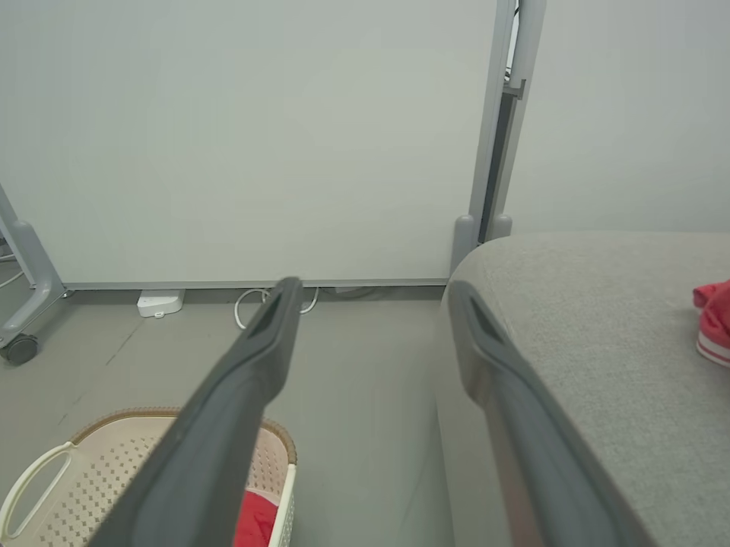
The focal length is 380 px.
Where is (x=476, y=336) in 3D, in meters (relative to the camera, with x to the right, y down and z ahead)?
(0.025, 0.014, 0.084)

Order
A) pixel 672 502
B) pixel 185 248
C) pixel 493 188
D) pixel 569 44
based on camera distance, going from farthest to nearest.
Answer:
1. pixel 185 248
2. pixel 493 188
3. pixel 569 44
4. pixel 672 502

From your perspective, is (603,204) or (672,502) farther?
(603,204)

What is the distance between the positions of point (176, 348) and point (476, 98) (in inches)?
31.11

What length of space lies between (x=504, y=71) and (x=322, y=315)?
0.63 metres

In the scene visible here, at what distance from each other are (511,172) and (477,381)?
28.92 inches

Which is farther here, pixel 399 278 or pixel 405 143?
pixel 399 278

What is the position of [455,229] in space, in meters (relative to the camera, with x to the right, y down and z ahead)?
(0.196, -0.095, 0.800)

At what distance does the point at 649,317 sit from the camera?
1.024 feet

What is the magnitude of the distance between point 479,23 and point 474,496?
66.8cm

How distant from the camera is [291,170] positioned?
28.89 inches

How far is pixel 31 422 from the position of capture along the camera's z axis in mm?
664

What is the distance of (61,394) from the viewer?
0.71m

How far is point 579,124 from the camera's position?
0.67 m

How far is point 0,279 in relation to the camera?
106.1 cm

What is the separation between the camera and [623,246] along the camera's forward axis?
429mm

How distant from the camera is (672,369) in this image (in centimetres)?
26.4

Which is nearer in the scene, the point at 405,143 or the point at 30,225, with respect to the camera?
the point at 405,143

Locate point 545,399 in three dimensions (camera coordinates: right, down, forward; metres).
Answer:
(0.035, 0.024, 0.070)

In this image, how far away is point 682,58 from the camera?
0.59 metres

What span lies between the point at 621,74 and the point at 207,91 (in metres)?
0.73

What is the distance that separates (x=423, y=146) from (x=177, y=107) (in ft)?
1.49

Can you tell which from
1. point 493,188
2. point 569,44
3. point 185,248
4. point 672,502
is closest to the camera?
point 672,502
